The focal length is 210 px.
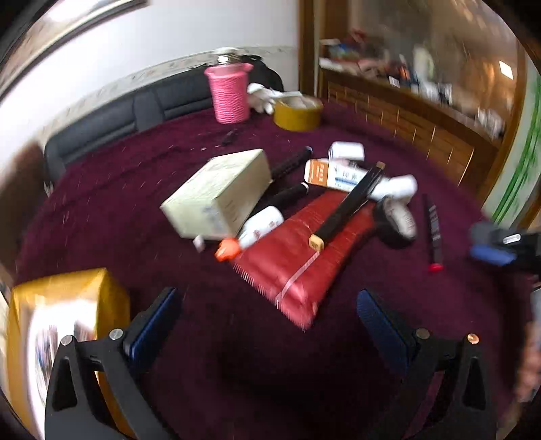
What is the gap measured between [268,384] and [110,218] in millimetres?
292

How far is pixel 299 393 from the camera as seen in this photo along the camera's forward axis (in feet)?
0.373

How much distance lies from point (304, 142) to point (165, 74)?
4.629 ft

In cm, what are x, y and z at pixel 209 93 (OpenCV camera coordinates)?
(-39.5, -87.8, 110.9)

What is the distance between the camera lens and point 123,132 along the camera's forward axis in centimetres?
96.3

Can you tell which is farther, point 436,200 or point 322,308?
point 436,200

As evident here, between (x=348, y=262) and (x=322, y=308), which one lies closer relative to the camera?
(x=322, y=308)

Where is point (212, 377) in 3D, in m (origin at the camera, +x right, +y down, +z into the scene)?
(-0.043, 0.112, 0.122)

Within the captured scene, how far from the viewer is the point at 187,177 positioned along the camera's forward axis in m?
0.291

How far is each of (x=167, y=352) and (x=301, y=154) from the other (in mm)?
297

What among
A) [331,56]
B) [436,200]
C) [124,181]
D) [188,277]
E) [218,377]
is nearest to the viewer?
[218,377]

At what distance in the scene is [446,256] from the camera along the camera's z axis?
18.1cm

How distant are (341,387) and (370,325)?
2.98 inches

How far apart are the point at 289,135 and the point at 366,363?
1.238ft

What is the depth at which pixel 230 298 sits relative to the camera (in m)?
0.168

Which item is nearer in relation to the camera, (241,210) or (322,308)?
(322,308)

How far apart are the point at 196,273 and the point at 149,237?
8.5 centimetres

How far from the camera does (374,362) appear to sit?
0.123 metres

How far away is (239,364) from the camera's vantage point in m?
0.130

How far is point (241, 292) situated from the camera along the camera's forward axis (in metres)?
0.172

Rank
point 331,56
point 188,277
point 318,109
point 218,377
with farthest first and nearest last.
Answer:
point 331,56
point 318,109
point 188,277
point 218,377

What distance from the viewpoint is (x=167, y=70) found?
1.024 metres

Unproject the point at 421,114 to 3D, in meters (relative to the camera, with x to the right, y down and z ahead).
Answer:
(0.653, -0.490, 0.617)
